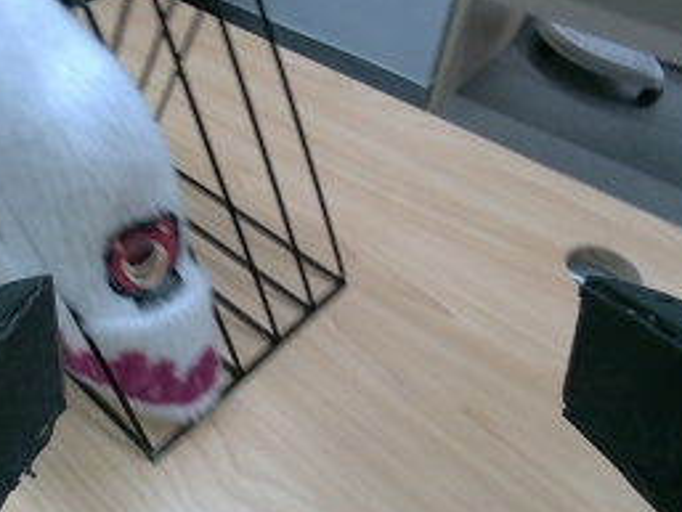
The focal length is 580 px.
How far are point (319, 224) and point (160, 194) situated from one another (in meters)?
0.186

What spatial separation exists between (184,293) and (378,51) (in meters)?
1.440

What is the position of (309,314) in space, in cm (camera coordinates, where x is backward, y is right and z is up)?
(-34.6, -2.0, -3.5)

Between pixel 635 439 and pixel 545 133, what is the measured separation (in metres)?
1.599

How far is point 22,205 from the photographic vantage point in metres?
0.203

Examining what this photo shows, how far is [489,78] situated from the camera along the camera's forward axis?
68.34 inches

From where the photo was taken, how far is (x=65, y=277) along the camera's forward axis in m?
0.216

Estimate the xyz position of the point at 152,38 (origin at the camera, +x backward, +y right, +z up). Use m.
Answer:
(-0.546, -0.184, 0.213)

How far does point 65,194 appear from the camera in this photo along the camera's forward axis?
0.657 ft

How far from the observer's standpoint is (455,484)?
0.957 ft

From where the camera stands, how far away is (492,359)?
347 mm

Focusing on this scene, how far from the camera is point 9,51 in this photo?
0.188 meters

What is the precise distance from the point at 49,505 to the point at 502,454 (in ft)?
0.734

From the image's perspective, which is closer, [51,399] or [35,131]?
[51,399]

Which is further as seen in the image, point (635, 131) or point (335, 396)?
point (635, 131)

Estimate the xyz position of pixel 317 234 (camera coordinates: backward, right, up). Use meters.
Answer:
(-0.395, -0.017, 0.014)

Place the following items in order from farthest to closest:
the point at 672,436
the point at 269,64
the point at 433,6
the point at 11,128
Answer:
1. the point at 433,6
2. the point at 269,64
3. the point at 11,128
4. the point at 672,436

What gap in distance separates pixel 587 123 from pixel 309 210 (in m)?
1.434

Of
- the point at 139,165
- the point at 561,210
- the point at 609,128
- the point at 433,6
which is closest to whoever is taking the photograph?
the point at 139,165

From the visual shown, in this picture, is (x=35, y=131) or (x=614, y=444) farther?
(x=35, y=131)

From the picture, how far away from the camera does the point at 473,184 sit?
45.6 cm

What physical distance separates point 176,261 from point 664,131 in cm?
172.0

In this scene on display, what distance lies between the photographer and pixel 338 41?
5.285 feet
